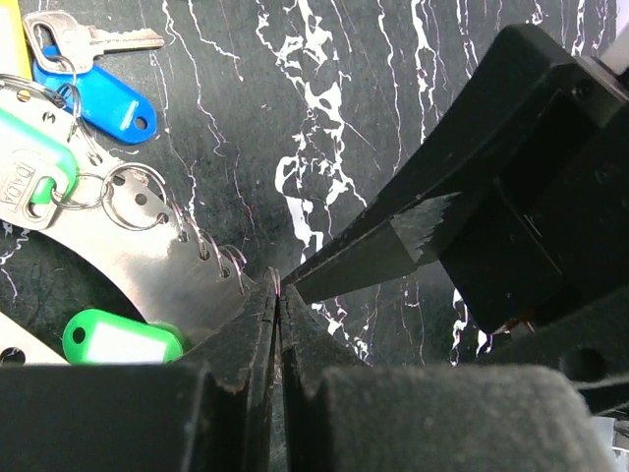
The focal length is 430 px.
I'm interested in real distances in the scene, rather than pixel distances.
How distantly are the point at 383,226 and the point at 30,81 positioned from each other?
0.14 m

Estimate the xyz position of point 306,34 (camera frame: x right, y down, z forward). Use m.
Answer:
(-0.005, -0.109, 0.230)

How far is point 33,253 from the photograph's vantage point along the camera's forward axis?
0.503 ft

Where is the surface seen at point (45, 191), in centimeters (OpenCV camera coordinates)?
(-8.9, -1.5, 13.3)

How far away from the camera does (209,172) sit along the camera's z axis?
20.0cm

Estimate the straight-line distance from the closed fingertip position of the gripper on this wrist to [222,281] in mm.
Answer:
23

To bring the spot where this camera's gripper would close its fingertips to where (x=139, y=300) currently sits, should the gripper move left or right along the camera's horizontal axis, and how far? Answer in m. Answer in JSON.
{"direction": "left", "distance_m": 0.050}

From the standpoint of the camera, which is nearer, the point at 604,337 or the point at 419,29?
the point at 604,337

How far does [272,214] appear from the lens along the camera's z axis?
0.741 feet

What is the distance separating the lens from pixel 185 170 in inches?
7.53

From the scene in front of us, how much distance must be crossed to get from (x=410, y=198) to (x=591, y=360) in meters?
0.07

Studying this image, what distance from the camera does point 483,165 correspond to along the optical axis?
13.8 centimetres

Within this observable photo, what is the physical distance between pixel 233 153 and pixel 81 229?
86 millimetres

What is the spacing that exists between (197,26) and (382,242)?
0.13 m

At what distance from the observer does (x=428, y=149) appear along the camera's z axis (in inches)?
5.59

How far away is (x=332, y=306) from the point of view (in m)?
0.26

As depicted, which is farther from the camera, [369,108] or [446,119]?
[369,108]

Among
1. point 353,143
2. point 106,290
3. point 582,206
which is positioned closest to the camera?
point 582,206

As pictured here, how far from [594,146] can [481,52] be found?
263 millimetres

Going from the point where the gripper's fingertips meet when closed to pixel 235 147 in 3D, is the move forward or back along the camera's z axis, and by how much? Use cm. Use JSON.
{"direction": "forward", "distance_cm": 5.9}

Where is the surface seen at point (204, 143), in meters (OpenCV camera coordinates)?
(-0.052, -0.044, 0.196)

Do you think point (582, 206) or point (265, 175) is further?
point (265, 175)

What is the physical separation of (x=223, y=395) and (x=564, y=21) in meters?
0.53

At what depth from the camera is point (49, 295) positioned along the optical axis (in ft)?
0.52

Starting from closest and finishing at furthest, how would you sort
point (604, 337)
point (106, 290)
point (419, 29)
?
point (604, 337) < point (106, 290) < point (419, 29)

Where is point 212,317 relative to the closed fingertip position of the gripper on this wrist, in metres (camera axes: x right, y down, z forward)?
(-0.025, 0.011, 0.009)

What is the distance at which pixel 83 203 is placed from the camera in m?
0.14
